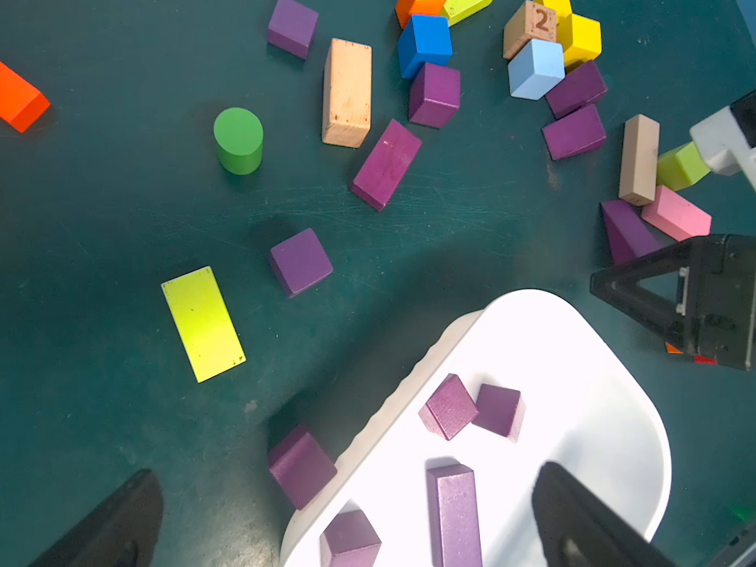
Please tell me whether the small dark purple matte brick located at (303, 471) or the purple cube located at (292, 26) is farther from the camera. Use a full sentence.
Comparing the purple cube located at (292, 26) and the small dark purple matte brick located at (303, 471), the more distant object is the purple cube.
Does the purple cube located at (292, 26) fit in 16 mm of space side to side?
no
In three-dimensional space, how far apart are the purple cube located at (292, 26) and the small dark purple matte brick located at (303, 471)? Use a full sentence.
distance from the purple cube located at (292, 26) to the small dark purple matte brick located at (303, 471) is roughly 27.0 cm
